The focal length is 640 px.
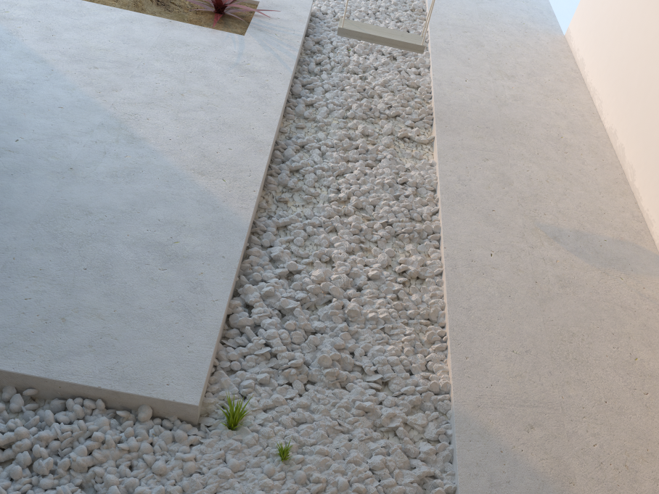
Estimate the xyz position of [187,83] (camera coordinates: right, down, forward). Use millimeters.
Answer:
(-725, -834, 3338)

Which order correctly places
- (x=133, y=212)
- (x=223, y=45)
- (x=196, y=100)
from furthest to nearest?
(x=223, y=45) > (x=196, y=100) > (x=133, y=212)

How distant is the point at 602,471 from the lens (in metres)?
2.07

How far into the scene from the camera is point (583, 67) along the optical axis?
4.55 meters

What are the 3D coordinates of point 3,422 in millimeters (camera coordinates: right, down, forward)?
(-964, 518, 1851)

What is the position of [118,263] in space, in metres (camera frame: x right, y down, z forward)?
(-0.76, 0.06, 2.29)

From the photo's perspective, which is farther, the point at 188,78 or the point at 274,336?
the point at 188,78

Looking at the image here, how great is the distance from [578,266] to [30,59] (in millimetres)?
2802

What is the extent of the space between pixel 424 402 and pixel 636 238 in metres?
1.61

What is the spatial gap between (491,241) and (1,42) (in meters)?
2.61

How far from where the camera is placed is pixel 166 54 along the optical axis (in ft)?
11.6

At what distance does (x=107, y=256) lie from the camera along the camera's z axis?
231cm

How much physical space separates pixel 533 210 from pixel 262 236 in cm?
137

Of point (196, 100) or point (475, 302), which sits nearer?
point (475, 302)

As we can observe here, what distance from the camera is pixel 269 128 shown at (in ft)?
10.4

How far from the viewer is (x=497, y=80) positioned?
421 centimetres

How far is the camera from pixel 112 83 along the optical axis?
10.5ft

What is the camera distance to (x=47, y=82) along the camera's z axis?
3097mm

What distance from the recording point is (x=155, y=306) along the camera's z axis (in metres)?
2.17

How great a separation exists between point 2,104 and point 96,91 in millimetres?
422

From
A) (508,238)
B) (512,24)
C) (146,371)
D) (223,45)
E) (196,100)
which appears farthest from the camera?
(512,24)

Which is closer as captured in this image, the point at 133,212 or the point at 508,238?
the point at 133,212

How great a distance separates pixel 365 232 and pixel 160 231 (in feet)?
2.91
